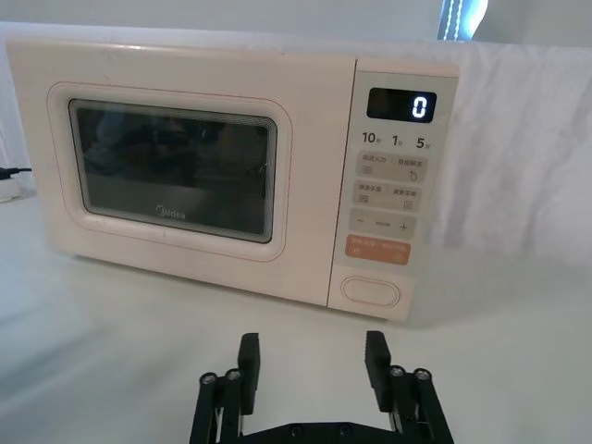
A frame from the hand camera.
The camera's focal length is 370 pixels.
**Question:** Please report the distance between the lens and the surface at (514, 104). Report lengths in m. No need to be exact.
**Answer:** 0.55 meters

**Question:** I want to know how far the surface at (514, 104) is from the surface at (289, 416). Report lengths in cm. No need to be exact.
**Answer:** 55 centimeters

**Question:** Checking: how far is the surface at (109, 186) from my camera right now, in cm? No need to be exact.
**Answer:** 40 centimeters

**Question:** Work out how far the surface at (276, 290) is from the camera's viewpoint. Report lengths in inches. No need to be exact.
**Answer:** 15 inches

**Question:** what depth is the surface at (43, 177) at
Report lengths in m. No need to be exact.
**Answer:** 0.41 meters

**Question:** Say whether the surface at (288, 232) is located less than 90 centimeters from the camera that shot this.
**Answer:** yes

